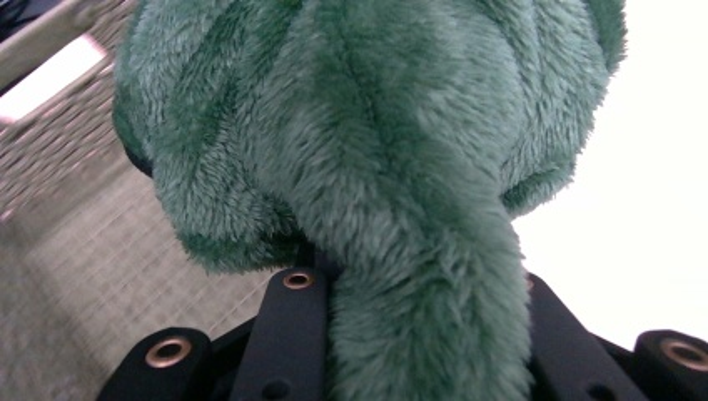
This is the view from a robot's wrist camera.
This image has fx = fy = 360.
- Give me the depth of the spot at pixel (672,47). In mm, please. Digits only.
= 311
- Give me the depth of the spot at pixel (221,116). In mm, please. Digits only.
= 87
- Give me the depth of the spot at pixel (496,248). In mm, please. Digits only.
= 64
- Give me the depth of the spot at pixel (182,65). In mm, please. Digits only.
= 85
- Give me the depth of the spot at pixel (393,199). In mm, please. Digits only.
= 69
- Give me the depth of the spot at pixel (217,318). In mm, please. Digits only.
= 285
